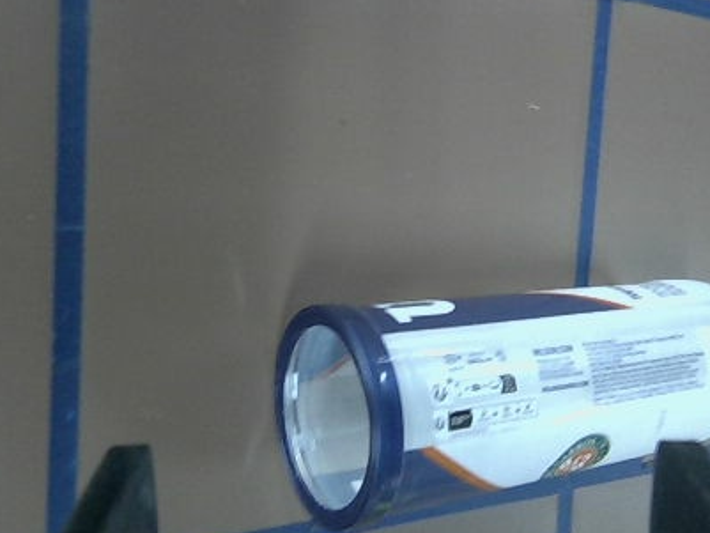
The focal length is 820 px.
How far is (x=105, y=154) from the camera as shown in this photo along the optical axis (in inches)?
10.40

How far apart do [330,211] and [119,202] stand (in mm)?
84

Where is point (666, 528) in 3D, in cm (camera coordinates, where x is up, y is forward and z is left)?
(-4.3, 13.6, -5.1)

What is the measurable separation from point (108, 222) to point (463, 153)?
160 millimetres

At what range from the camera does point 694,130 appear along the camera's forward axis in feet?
1.477

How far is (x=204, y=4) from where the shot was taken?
11.04 inches

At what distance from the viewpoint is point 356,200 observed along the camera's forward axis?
1.062 ft

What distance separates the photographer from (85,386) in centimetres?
26.3

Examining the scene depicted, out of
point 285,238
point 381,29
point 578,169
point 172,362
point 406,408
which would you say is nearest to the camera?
point 406,408

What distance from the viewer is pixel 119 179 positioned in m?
0.267

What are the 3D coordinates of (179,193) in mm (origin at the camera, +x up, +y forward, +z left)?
(25, 280, 60)

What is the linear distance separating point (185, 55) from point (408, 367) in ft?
0.424

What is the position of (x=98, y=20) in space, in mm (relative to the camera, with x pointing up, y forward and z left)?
(79, 259, 82)

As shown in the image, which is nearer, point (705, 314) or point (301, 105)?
point (301, 105)

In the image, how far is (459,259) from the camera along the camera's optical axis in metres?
0.358

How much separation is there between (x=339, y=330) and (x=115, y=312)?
7.4cm

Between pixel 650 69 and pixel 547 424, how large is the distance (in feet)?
0.759

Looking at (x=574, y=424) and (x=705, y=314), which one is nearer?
(x=574, y=424)

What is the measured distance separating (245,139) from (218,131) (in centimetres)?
1.1

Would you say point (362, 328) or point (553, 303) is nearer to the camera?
point (362, 328)

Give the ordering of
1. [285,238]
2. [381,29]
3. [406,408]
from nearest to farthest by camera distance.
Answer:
[406,408] → [285,238] → [381,29]

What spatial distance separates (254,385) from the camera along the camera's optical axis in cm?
30.0

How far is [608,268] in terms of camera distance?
41.7 centimetres
